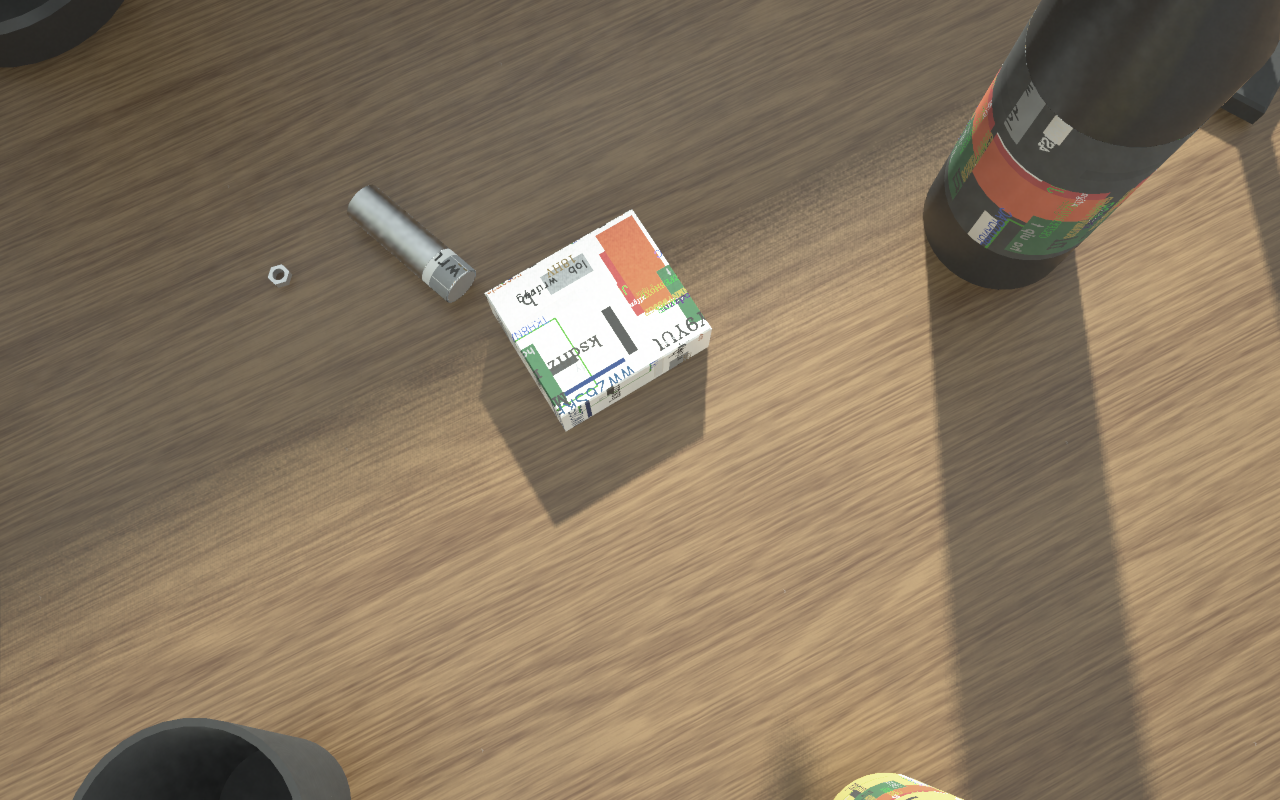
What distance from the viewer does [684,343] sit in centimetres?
49.3

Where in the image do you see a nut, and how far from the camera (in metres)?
(276, 271), 0.531 metres

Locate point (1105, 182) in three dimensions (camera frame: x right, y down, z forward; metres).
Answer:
(0.184, -0.086, 0.413)

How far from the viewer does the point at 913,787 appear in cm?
41.1

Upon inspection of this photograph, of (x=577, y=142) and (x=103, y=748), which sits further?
(x=577, y=142)

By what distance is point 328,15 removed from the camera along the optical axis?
57.1cm

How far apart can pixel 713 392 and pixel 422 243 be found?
0.529 ft

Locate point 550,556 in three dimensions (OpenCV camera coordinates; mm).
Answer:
(-43, 74, 498)

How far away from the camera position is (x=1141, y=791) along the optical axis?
0.47 metres

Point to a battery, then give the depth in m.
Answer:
(411, 243), 0.516 m

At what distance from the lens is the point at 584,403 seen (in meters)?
0.49

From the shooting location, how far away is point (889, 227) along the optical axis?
0.54 metres

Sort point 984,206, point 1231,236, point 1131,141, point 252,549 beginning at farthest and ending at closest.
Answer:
1. point 1231,236
2. point 252,549
3. point 984,206
4. point 1131,141

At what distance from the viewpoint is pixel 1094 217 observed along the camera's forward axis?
17.67 inches

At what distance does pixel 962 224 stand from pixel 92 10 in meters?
0.46

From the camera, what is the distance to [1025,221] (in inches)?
17.97

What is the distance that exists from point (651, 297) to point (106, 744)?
1.063ft

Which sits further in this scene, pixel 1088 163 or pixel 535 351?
pixel 535 351

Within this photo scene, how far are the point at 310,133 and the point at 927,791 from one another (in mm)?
434
